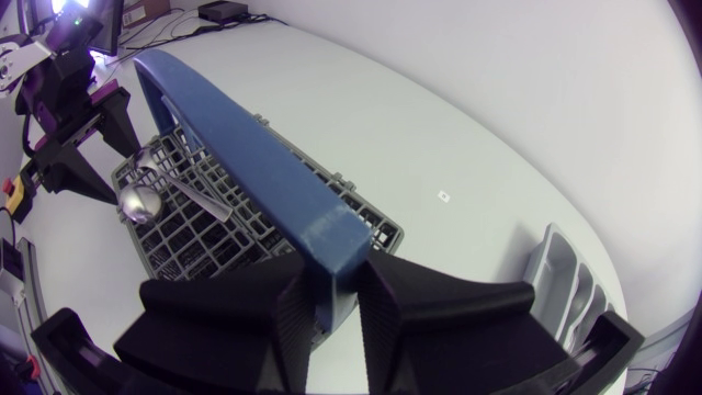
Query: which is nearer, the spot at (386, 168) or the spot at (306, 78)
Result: the spot at (386, 168)
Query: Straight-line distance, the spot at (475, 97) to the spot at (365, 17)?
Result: ~0.335 metres
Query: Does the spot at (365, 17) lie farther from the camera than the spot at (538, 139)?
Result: yes
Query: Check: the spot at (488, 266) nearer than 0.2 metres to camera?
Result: no
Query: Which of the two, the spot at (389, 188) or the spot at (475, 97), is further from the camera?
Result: the spot at (475, 97)
